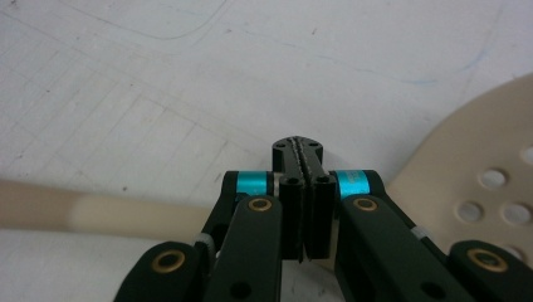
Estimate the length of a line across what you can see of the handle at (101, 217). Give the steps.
Physical size ≈ 1.7 cm
Edge pixels: (99, 233), (105, 195)
Size in the image = √((105 − 99)² + (233 − 195)²) = 38 px
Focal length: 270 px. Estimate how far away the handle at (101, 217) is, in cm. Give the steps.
Distance from the camera = focal length × physical size / size in the image = 270 × 1.7 / 38 = 12.1 cm
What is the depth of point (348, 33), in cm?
13.5
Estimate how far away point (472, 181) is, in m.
0.081
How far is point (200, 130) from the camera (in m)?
0.129
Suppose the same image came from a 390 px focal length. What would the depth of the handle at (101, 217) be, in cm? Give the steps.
Distance from the camera = focal length × physical size / size in the image = 390 × 1.7 / 38 = 17.4 cm
